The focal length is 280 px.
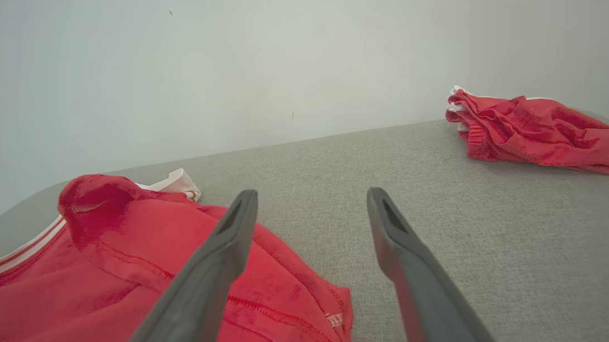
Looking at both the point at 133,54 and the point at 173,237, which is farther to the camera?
the point at 133,54

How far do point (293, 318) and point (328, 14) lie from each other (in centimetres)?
53.0

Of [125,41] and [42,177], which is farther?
[42,177]

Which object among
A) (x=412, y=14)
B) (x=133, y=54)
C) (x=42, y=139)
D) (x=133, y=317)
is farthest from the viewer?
(x=42, y=139)

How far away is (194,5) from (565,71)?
2.422 feet

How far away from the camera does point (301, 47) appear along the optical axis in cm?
55.6

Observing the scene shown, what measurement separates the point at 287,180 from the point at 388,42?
370 mm

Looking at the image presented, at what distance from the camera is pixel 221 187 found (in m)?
0.367

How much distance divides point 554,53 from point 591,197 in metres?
0.444

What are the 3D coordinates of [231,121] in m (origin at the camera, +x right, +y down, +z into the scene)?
(-0.169, -0.114, 0.646)

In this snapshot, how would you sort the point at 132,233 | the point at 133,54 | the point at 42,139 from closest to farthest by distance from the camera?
1. the point at 132,233
2. the point at 133,54
3. the point at 42,139

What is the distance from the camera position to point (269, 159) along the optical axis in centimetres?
41.6

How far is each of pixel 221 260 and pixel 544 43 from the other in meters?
0.692

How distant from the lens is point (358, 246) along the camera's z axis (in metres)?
0.227

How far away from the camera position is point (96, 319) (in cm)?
20.2

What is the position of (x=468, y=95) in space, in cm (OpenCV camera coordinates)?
(20.8, -9.6, 34.2)

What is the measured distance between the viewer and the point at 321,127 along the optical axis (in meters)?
0.628

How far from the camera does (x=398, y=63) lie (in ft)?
1.796

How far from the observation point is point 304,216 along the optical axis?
0.273 meters

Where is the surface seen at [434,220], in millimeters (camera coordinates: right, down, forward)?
(114, 44, 233)

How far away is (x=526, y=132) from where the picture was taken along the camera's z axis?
0.256 metres

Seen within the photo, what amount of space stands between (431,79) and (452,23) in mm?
102

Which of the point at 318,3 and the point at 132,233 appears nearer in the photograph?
the point at 132,233
